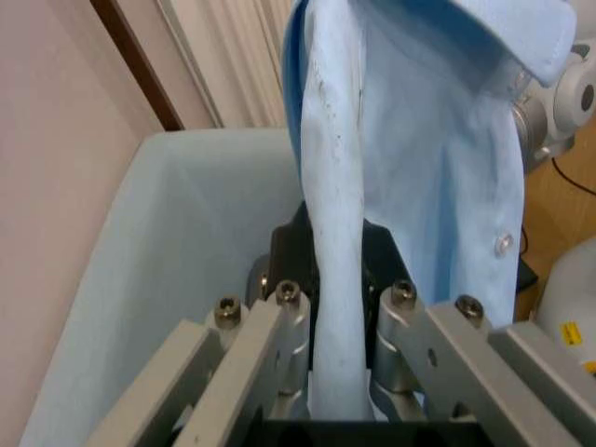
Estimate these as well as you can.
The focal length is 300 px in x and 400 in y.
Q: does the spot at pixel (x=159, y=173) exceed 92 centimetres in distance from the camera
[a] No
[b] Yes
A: [a]
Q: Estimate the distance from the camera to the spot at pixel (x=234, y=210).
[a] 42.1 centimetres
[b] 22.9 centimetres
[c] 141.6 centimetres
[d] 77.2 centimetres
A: [d]
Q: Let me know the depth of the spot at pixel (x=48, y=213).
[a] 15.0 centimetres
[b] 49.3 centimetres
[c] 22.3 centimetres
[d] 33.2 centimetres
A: [b]
